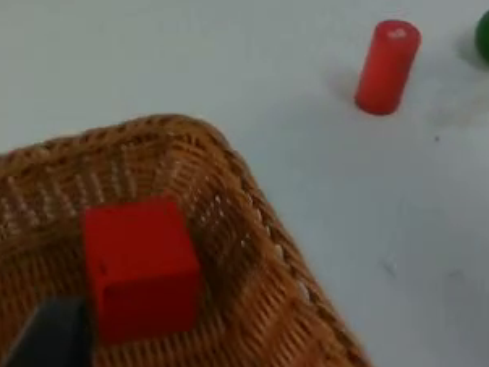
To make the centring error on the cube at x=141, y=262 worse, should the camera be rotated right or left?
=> Right
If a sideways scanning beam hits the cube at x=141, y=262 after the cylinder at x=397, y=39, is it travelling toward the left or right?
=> Left
